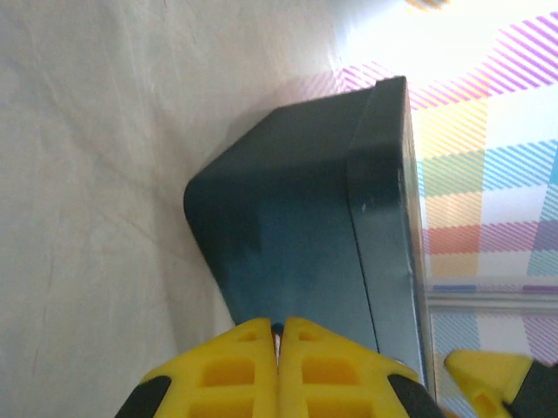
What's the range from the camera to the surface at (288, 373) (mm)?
Approximately 64 mm.
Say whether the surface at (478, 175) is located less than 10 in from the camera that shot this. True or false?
false
